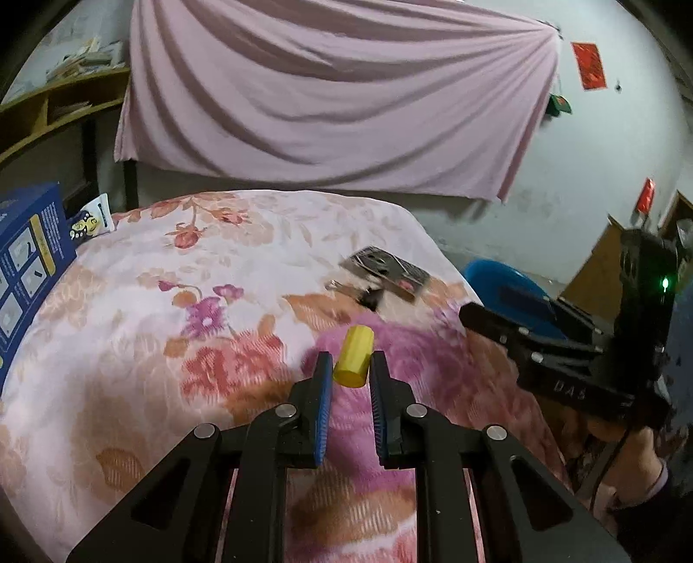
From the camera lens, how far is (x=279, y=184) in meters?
0.962

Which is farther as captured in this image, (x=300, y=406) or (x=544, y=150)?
(x=544, y=150)

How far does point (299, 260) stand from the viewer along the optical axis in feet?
0.791

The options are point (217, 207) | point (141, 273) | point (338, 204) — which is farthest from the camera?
point (338, 204)

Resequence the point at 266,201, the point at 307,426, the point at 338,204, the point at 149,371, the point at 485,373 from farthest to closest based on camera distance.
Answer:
the point at 338,204 > the point at 266,201 > the point at 485,373 > the point at 149,371 > the point at 307,426

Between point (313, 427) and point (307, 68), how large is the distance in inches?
41.29

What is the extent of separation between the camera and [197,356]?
126mm

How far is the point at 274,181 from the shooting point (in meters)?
0.944

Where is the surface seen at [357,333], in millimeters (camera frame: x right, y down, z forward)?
(5, 20, 129)

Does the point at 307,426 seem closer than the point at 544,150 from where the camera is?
Yes

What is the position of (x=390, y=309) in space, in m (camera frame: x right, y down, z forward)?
(0.033, 0.013, 0.209)

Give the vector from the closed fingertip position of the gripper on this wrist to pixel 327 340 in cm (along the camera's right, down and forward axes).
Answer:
(-1.3, -0.5, 3.3)

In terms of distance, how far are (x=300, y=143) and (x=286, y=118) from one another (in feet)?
0.367

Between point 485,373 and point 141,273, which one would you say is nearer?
point 141,273

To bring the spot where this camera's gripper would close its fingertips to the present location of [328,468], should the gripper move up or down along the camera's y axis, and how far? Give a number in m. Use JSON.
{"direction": "down", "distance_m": 0.046}

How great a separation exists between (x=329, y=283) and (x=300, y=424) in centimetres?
15.5

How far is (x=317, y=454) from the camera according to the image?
0.204 feet

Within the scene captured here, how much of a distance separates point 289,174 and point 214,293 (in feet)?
2.966

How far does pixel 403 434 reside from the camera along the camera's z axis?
0.068 meters

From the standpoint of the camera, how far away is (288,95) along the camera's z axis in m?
0.753

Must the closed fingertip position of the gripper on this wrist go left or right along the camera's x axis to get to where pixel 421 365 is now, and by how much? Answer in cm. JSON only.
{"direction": "right", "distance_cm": 4.9}

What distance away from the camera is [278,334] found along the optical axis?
154mm

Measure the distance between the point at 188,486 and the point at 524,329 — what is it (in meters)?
0.167

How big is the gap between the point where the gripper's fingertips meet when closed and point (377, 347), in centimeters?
4.4

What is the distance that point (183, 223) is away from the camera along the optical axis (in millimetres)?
222

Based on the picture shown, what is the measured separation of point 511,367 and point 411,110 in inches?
40.38

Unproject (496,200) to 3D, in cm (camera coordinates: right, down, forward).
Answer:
(74.7, -46.2, 113.6)
